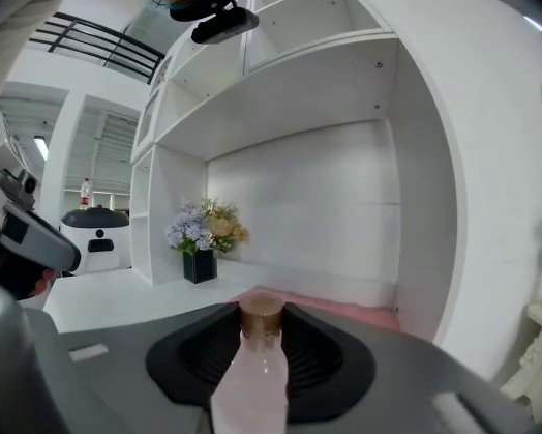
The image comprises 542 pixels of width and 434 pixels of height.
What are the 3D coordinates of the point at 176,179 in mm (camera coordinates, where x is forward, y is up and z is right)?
(660, 181, -442)

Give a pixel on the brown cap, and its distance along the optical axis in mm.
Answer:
[261,318], 86 mm

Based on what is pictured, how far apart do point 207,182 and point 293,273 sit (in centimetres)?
63.2

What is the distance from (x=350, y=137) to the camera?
519 mm

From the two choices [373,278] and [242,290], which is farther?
[242,290]

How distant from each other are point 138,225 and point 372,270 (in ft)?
3.80

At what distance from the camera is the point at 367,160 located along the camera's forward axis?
0.49m

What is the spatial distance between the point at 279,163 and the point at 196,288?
635 millimetres

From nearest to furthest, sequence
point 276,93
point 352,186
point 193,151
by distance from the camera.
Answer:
point 276,93, point 352,186, point 193,151

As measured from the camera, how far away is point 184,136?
579 mm

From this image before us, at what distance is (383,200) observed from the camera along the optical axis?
1.521ft

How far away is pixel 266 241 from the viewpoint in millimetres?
645

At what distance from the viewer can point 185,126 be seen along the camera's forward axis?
522 mm

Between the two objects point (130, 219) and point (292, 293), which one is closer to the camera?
point (292, 293)

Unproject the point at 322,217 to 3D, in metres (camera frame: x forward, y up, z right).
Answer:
(0.553, 0.001, 0.186)

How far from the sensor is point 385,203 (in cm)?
46.0

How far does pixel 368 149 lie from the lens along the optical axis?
1.606 ft

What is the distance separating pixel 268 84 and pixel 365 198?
0.46 meters

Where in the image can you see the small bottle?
[254,377]
